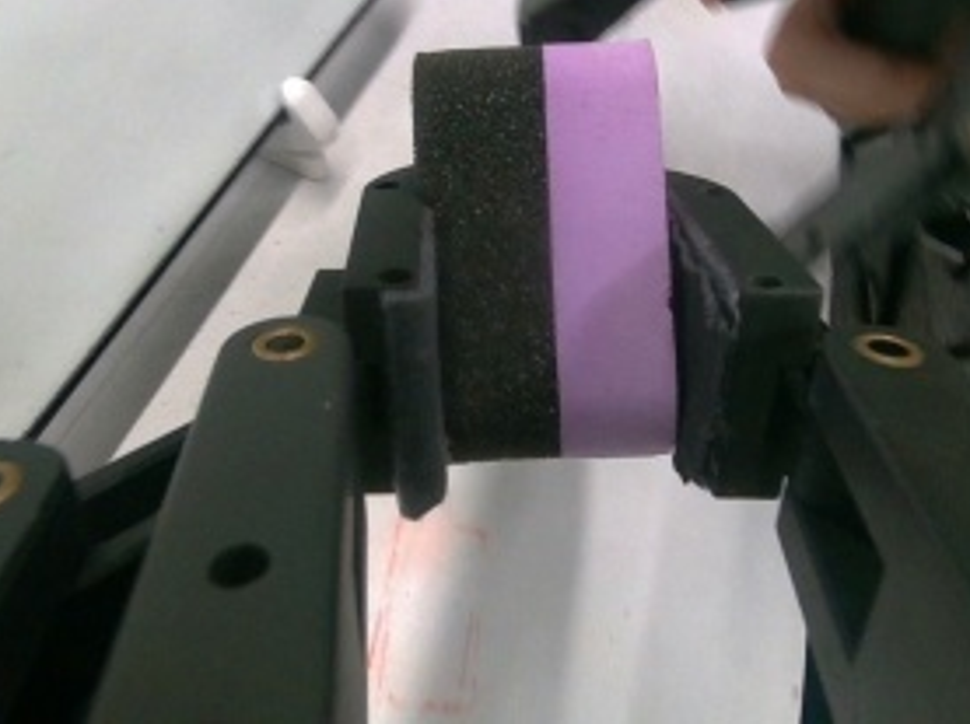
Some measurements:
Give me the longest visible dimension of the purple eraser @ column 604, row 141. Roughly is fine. 2 in
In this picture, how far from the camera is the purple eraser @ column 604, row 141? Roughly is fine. 4 in
